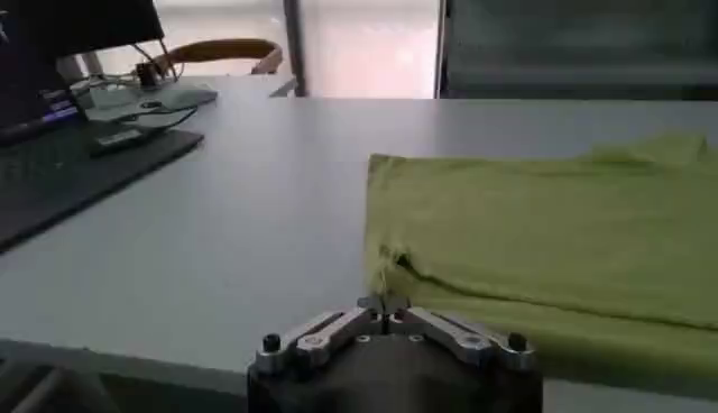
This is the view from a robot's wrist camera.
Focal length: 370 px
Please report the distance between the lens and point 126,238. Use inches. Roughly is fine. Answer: 14 in
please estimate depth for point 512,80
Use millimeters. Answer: 1122 mm
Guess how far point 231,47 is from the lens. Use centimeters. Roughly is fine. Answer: 175 cm
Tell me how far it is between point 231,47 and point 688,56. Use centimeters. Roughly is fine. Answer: 177 cm
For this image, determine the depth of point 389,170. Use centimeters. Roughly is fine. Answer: 43 cm
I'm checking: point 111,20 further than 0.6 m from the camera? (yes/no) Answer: yes
